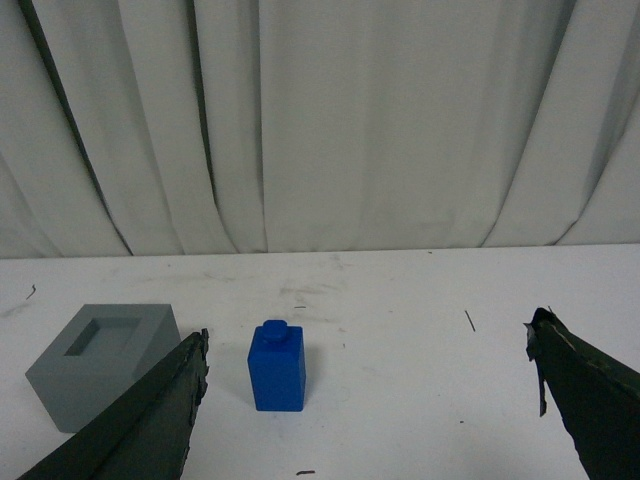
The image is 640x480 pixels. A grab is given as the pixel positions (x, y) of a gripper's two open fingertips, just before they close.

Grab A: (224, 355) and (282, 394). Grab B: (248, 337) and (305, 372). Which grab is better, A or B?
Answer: B

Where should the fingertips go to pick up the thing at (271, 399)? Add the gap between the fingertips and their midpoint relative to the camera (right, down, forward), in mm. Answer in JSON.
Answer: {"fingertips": [[241, 352], [314, 353]], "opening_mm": 68, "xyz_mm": [-39, 100, 368]}

